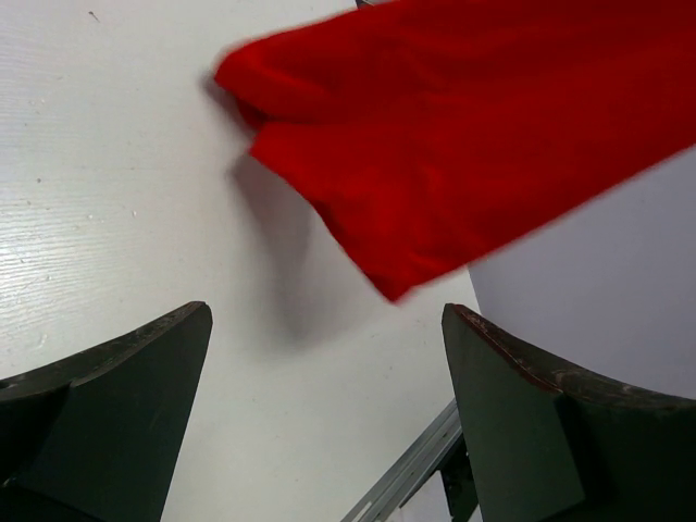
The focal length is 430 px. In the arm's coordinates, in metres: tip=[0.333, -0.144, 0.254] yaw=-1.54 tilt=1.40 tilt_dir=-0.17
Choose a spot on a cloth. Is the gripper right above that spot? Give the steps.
Cloth: pixel (530, 136)
Where the gripper would land: (77, 381)
Gap right in the picture ≈ 0.172 m
Gap up in the picture ≈ 0.168 m
Picture right, in the arm's axes = (cos(yaw), sin(yaw)) = (cos(-1.54), sin(-1.54)) = (0.031, -1.000)
Picture up, in the arm's axes = (-sin(yaw), cos(yaw)) = (1.000, 0.031)
Move = gap right × picture right + gap up × picture up = 0.172 × (0.031, -1.000) + 0.168 × (1.000, 0.031) = (0.173, -0.167) m
New position = tip + move = (0.333, -0.144) + (0.173, -0.167) = (0.506, -0.311) m
Distance to move = √(0.173² + (-0.167)²) = 0.240 m
Lined up (within 0.02 m)? 0.240 ≥ 0.02, so no
